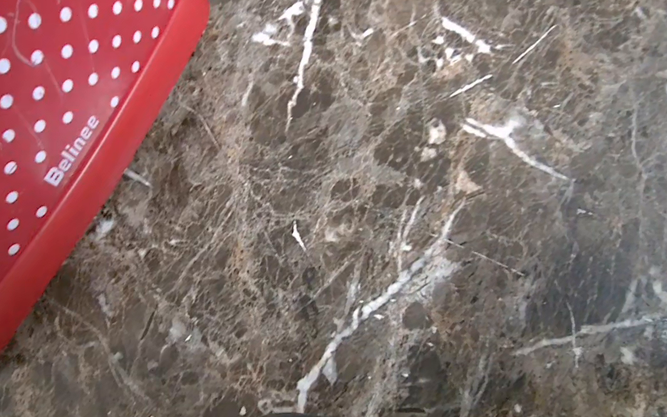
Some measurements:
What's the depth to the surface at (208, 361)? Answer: approximately 28.4 cm
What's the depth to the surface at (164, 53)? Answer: approximately 29.3 cm
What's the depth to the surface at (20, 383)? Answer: approximately 27.9 cm
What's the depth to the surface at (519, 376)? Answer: approximately 28.6 cm
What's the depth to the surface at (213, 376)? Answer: approximately 28.3 cm
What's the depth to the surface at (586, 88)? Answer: approximately 32.9 cm
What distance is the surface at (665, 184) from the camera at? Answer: approximately 31.4 cm
